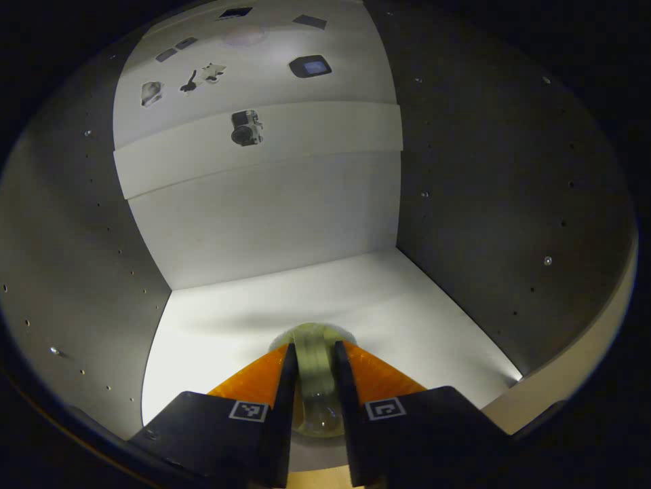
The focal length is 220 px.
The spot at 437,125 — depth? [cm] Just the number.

16.8

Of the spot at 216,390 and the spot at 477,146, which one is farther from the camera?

spot at 477,146

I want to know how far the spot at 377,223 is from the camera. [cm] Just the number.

29.9

